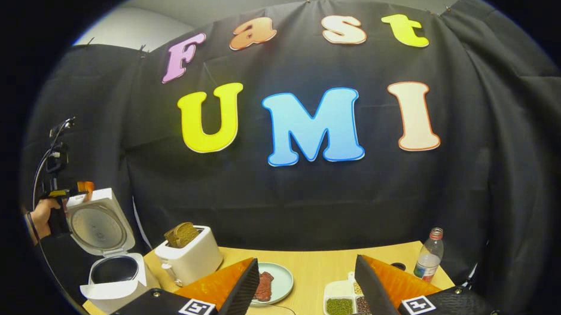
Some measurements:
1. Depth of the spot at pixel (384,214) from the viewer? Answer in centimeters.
59.0
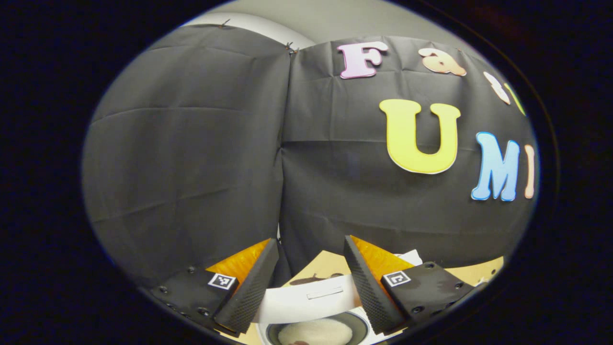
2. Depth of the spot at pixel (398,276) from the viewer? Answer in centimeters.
6.0
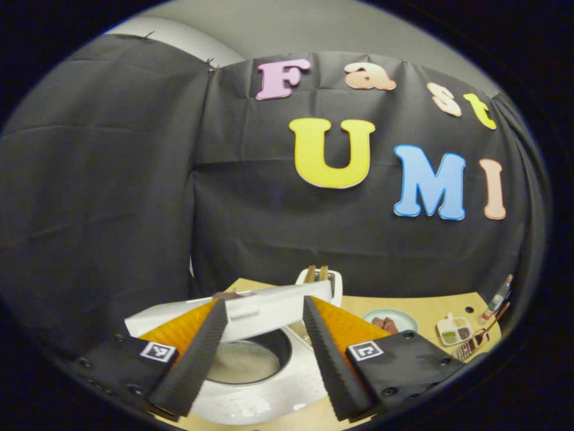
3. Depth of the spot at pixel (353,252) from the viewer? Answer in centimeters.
76.2
